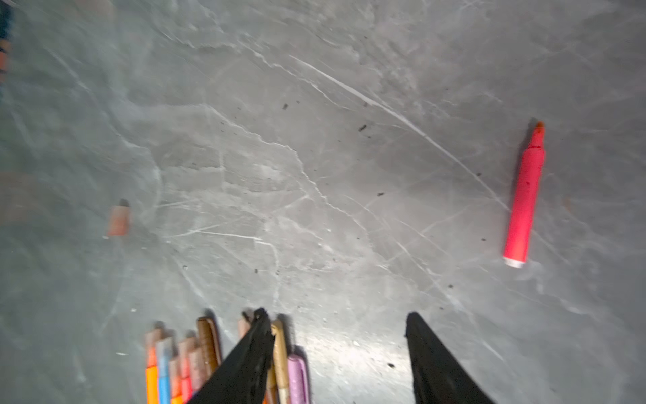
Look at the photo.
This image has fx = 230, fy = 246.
The image puts the uncapped red pen at x=524, y=196 at a depth of 19.4 cm.
The distance of the uncapped red pen at x=524, y=196 from the surface at x=235, y=315 is about 30.9 cm.
The estimated depth of the surface at x=448, y=238 from the camera is 21.6 cm.
The camera depth at the surface at x=235, y=315 is 25.7 cm.
Relative to the camera, the surface at x=444, y=200 sits at a depth of 22.0 cm.
From the viewpoint of this photo, the surface at x=592, y=191 is 19.2 cm away.
The surface at x=292, y=384 and the surface at x=444, y=200 sit about 22.8 cm from each other.
